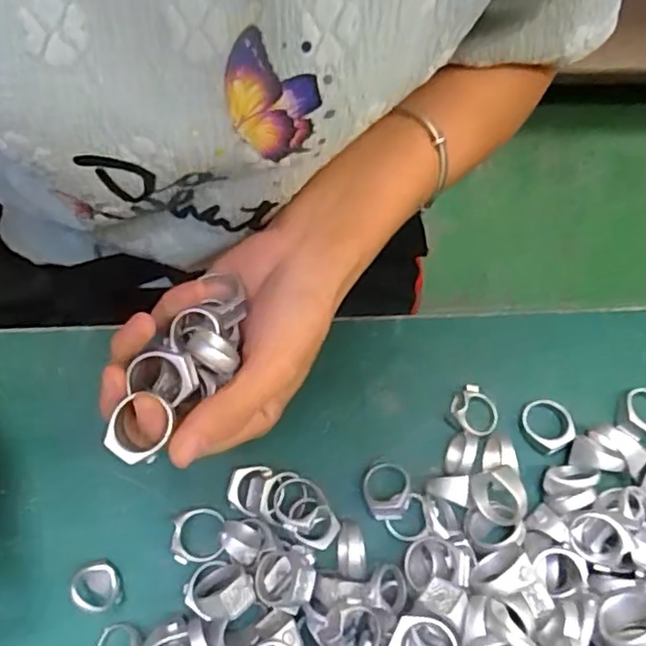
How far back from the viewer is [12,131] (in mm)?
241

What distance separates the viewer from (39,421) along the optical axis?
0.312m

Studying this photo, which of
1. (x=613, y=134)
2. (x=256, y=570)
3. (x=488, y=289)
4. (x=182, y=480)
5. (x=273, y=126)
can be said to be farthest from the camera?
(x=613, y=134)

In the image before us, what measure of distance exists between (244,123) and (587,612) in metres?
0.237

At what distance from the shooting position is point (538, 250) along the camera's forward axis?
3.584ft

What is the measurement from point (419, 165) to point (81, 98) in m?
0.164

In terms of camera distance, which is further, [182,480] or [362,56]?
[182,480]

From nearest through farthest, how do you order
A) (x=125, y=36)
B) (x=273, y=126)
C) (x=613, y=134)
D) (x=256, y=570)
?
(x=125, y=36) < (x=273, y=126) < (x=256, y=570) < (x=613, y=134)

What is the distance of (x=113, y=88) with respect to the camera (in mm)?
234

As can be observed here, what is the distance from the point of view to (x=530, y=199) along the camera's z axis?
113.9 centimetres

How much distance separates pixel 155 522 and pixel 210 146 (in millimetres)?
176

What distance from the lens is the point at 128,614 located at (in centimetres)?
28.9

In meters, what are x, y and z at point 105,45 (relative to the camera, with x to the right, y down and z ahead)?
(-0.077, -0.099, 0.224)

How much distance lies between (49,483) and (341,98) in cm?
22.3

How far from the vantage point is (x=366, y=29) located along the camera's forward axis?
22.9 cm

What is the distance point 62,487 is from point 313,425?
0.124 m

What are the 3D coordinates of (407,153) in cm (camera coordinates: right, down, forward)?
(4.2, -8.6, 31.9)

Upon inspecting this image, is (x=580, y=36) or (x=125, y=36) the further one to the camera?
(x=580, y=36)

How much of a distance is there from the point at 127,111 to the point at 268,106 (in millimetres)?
53

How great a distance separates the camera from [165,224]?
13.41 inches

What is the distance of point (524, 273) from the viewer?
108.7cm

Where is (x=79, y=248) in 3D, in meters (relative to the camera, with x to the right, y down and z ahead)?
(-0.165, -0.050, 0.430)
